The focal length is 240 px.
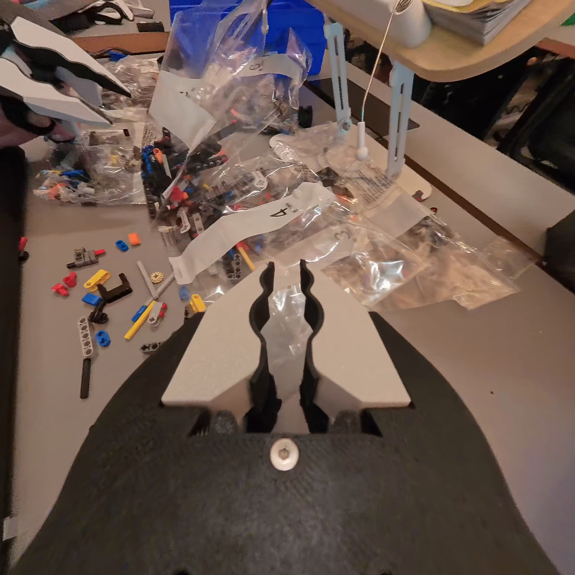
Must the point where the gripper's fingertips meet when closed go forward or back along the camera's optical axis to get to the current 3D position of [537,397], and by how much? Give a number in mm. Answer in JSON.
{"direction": "forward", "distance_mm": 48}

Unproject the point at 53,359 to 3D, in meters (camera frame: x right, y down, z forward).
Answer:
(-0.193, 0.059, 0.199)

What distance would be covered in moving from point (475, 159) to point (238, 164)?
382 mm

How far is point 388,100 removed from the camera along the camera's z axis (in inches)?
19.66

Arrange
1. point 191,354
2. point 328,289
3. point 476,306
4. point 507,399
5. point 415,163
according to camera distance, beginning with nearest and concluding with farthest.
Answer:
point 191,354, point 328,289, point 507,399, point 476,306, point 415,163

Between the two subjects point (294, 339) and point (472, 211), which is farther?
point (472, 211)

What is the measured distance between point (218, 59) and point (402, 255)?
238mm

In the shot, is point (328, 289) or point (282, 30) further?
point (282, 30)

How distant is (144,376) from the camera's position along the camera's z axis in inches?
2.71

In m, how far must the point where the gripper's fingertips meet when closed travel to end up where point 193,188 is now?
0.22

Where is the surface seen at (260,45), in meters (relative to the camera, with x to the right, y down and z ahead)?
(-0.026, -0.236, 0.235)

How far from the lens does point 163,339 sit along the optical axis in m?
0.21

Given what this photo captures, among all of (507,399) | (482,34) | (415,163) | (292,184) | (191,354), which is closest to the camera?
(191,354)

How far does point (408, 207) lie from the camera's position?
0.28 metres

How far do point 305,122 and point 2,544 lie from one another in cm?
54.2

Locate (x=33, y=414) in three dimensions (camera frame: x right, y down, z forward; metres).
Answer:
(-0.187, 0.093, 0.178)

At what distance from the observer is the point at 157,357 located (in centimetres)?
7.5

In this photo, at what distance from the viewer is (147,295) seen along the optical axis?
235 mm

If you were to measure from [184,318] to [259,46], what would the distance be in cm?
27.2

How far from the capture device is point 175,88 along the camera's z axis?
0.22 metres

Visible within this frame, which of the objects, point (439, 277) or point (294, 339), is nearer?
point (294, 339)

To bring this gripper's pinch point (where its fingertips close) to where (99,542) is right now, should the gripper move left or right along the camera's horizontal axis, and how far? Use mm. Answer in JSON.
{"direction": "left", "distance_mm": 31}

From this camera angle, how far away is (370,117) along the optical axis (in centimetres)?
45.5

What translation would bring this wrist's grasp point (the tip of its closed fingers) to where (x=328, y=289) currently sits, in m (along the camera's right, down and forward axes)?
(0.018, 0.016, -0.044)

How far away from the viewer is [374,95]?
508 mm

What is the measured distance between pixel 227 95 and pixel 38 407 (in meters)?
0.30

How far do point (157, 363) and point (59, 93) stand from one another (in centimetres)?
30.4
